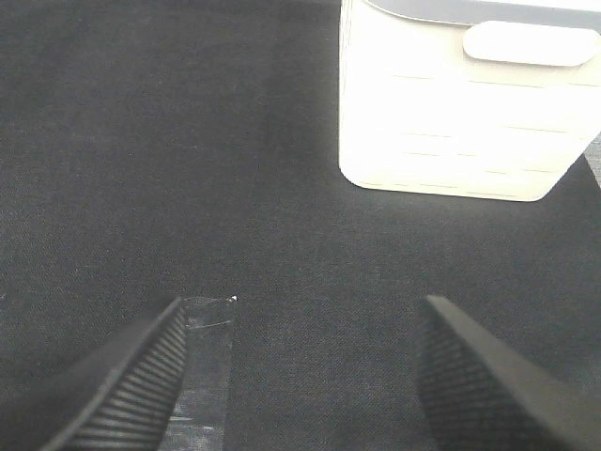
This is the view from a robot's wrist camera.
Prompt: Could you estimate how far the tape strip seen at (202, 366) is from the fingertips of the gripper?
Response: 10.6 inches.

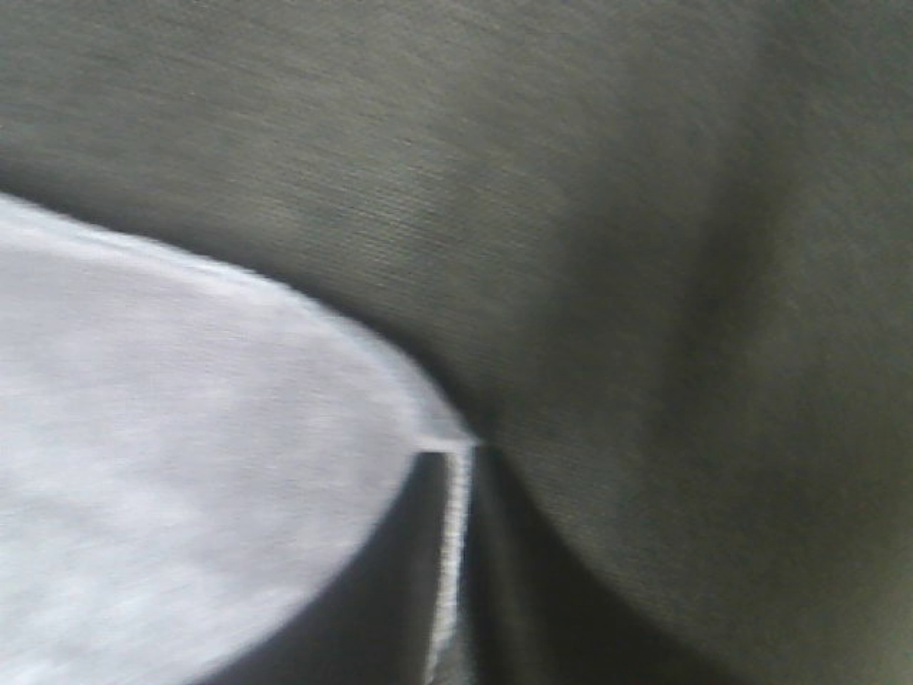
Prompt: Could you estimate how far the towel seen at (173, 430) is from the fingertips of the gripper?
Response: 3.0 inches.

